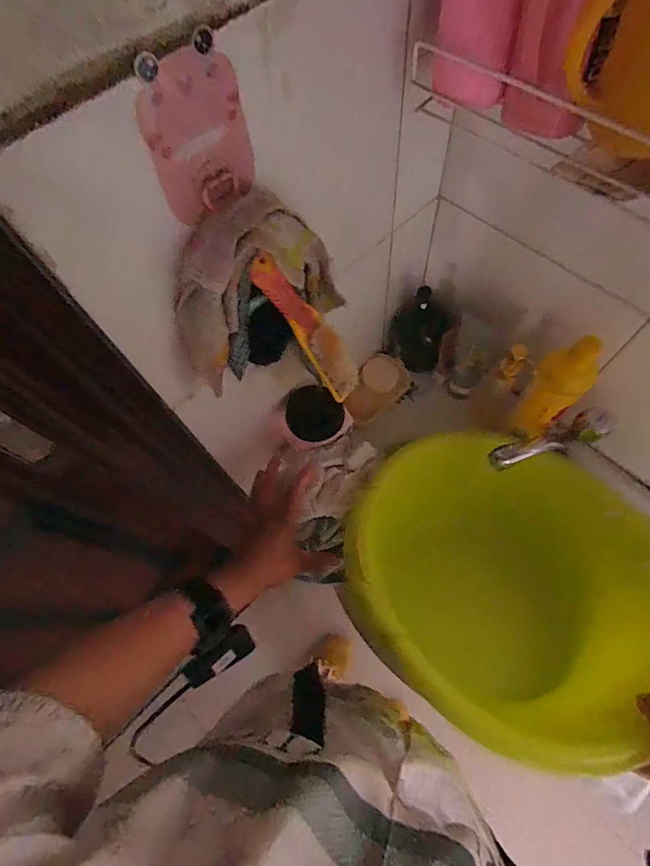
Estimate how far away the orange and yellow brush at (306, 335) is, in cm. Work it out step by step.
Opposite edges: (257, 255), (351, 390)
Real size across the line of sight ≈ 14.4 cm
Size in the image = √((351 − 257)² + (390 − 255)²) = 165 px
Focal length ≈ 420 px
Depth = focal length × real size ÷ size in the image = 420 × 14.4 ÷ 165 = 36.7 cm
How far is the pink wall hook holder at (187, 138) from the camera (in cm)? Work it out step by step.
Opposite edges: (141, 52), (203, 212)
Real size across the line of sight ≈ 11.0 cm
Size in the image = √((203 − 141)² + (212 − 52)²) = 172 px
Depth = focal length × real size ÷ size in the image = 420 × 11.0 ÷ 172 = 26.9 cm
